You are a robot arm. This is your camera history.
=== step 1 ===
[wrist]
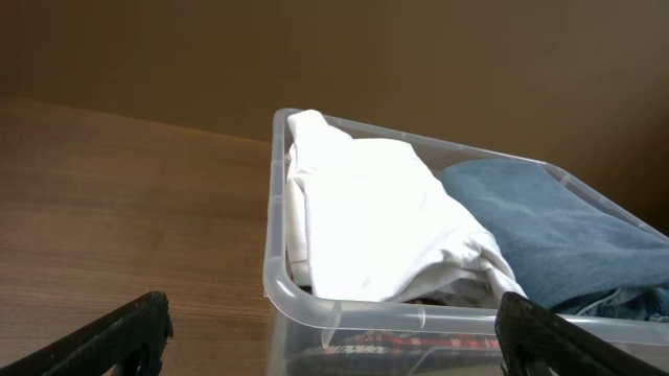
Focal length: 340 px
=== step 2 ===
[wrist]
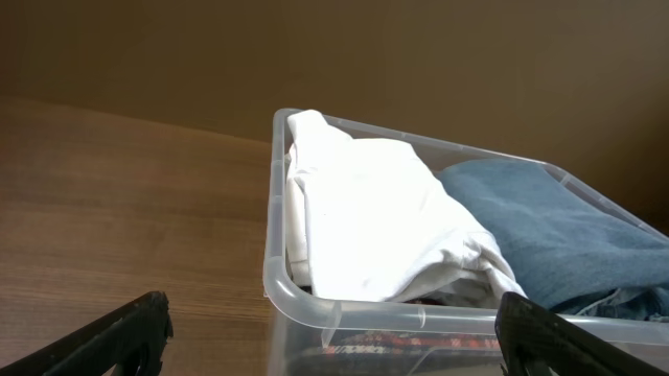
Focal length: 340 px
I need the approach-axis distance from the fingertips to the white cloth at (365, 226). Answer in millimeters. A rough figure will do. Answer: 127
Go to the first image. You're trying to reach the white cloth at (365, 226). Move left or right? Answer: right
